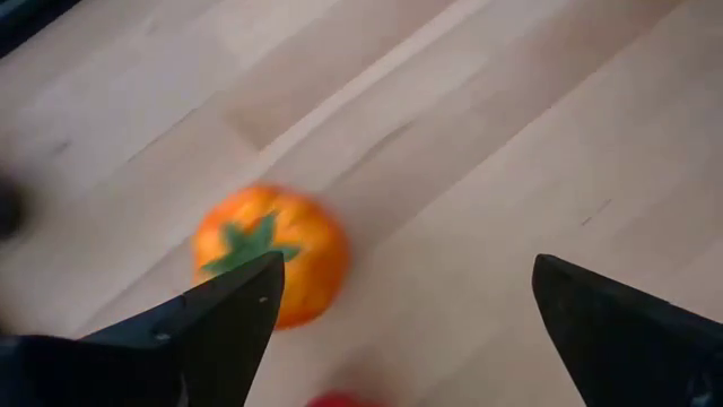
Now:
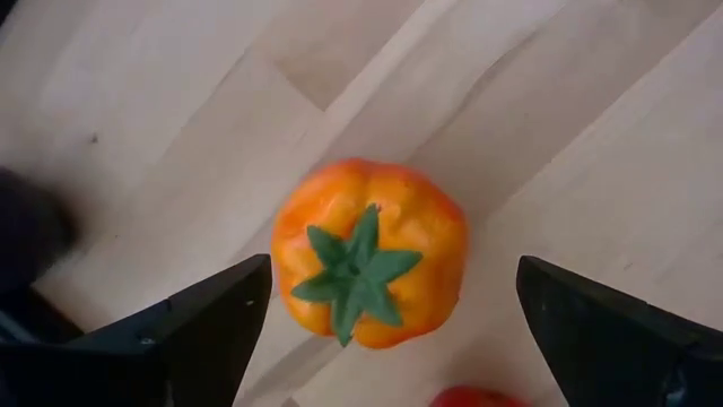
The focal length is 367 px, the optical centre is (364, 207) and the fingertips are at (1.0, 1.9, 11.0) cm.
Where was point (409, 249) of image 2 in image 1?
[293, 243]
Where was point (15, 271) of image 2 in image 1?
out of view
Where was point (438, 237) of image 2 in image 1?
[317, 238]
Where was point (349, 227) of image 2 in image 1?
[252, 225]
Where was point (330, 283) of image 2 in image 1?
[231, 265]
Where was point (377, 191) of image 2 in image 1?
[279, 203]
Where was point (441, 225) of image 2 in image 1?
[320, 229]
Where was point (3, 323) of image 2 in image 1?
out of view
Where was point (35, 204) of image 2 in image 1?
out of view
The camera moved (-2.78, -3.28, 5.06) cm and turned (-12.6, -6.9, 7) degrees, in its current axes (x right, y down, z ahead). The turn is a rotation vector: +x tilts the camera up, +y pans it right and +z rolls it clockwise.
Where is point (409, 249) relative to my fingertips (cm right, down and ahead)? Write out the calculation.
In image 1: (293, 243)
Lens distortion: small
With the camera's turn undone = (293, 243) rotated by (12.6, 6.9, -7) degrees = (338, 168)
Parallax in y = 168 − 249 = -81 px
Pixels from centre = 168 − 207 = -39 px
Depth = (focal length × move down − pixels from centre × move ahead) ÷ parallax = (367 × (-3.28) − (-39) × 5.06) ÷ (-81) = (-1203.76 − (-197.34)) ÷ (-81) = -1006.42 ÷ (-81) = 12.4 cm
Right of the camera = (x − centre x) × depth ÷ focal length = (409 − 364) × 12.4 ÷ 367 = 1.5 cm
Down from the camera = (y − centre y) × depth ÷ focal length = (249 − 207) × 12.4 ÷ 367 = 1.4 cm
From the fingertips = (right, down, depth) − fingertips = (1.5, 1.4, 12.4) − (1.0, 1.9, 11.0) = (0.5, -0.5, 1.4) cm
Is that point where the fingertips would close? maybe
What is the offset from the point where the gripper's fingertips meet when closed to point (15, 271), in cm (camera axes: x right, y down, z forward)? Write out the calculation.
In image 1: out of view, so can't triangulate
Estimated depth ≈ 17.7 cm
Right of the camera ≈ -17.1 cm
Down from the camera ≈ 3.2 cm
From the fingertips = (right, down, depth) − fingertips = (-17.1, 3.2, 17.7) − (1.0, 1.9, 11.0) = (-18.1, 1.3, 6.7) cm
Is that point where the fingertips would close? no
